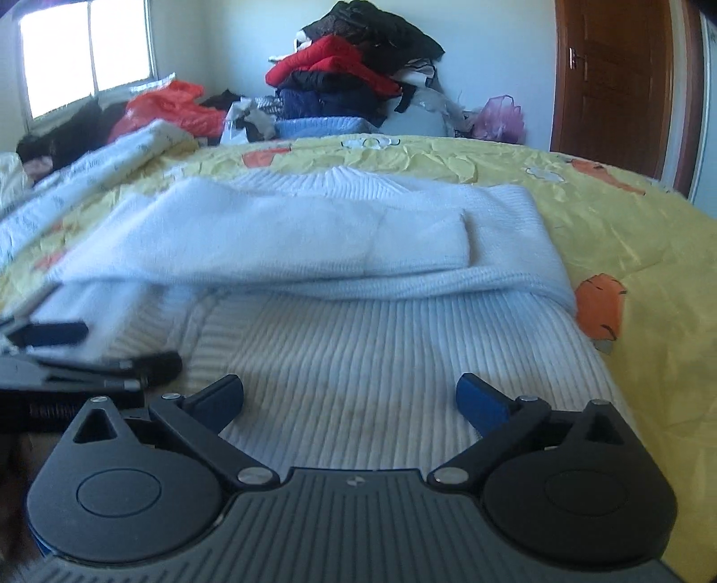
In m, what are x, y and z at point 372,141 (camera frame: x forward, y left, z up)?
(0.537, -0.030, 0.276)

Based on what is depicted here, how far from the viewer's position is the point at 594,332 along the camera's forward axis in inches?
6.42

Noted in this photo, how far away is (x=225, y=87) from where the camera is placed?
2.201m

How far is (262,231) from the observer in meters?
0.241

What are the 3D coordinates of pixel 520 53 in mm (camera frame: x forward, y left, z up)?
(1434, -1009, 1504)

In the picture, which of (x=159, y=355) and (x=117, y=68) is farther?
(x=117, y=68)

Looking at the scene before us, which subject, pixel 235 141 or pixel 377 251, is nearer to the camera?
pixel 377 251

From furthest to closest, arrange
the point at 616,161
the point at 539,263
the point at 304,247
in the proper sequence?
the point at 616,161 > the point at 304,247 > the point at 539,263

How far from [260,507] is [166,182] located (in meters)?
0.525

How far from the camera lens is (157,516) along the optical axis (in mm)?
39

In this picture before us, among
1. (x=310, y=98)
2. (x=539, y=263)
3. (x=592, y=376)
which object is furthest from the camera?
(x=310, y=98)

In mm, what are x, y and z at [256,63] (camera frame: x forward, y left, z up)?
(2002, 748, 1805)

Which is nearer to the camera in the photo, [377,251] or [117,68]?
[377,251]

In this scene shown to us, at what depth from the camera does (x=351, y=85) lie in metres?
1.345

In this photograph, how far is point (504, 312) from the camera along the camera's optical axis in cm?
17.3

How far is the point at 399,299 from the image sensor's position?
189 millimetres

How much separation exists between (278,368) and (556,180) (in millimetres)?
429

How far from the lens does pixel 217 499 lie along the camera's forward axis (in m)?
0.047

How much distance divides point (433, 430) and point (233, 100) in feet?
8.973

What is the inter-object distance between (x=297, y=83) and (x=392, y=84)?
0.489m

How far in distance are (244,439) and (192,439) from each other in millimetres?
68

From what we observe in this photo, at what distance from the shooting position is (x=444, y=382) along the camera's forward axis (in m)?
0.146

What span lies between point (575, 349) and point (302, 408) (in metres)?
0.129
